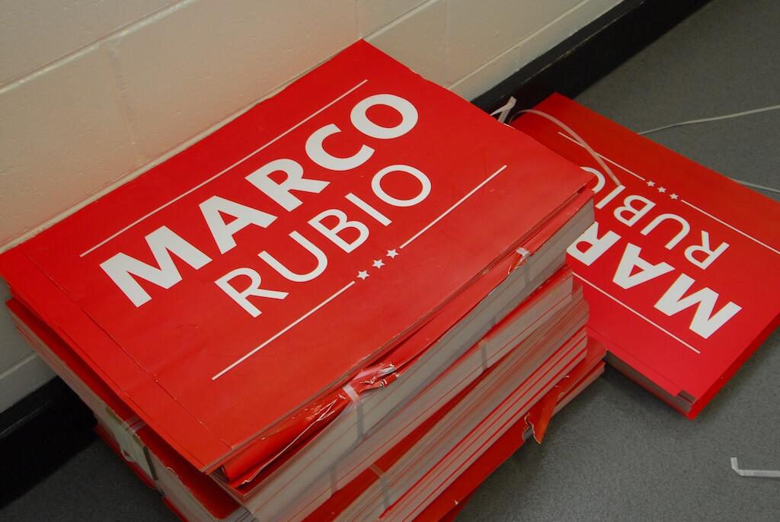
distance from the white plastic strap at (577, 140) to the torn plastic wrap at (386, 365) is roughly 2.8 feet
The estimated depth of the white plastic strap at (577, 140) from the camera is 6.6 feet.
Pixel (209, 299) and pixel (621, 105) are 3.6 feet apart.
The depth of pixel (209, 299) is 4.4 feet.
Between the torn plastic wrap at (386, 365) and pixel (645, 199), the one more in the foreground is the torn plastic wrap at (386, 365).
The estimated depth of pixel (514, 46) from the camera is 6.5 feet.
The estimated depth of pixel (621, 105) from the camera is 7.1 feet.
